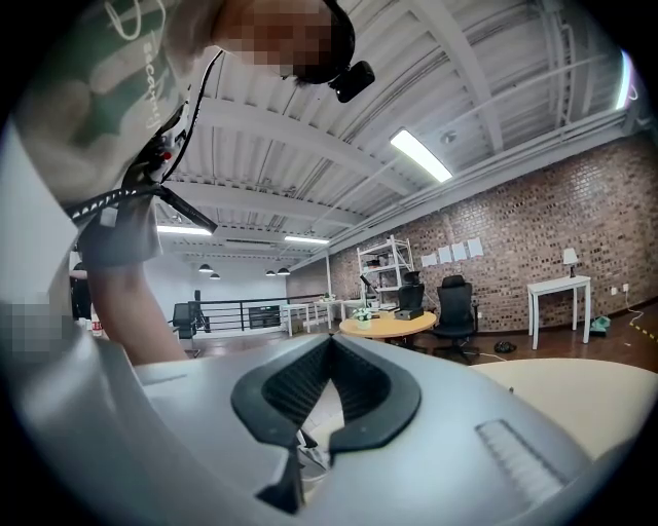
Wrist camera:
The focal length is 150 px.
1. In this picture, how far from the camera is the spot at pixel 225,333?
I'd say 348.3 cm.
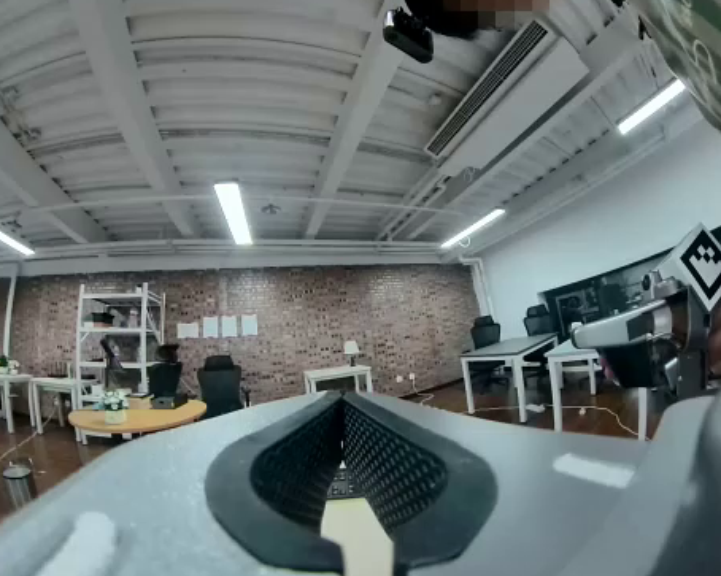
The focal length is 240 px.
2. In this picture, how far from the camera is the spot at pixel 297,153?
I'd say 210.0 cm.
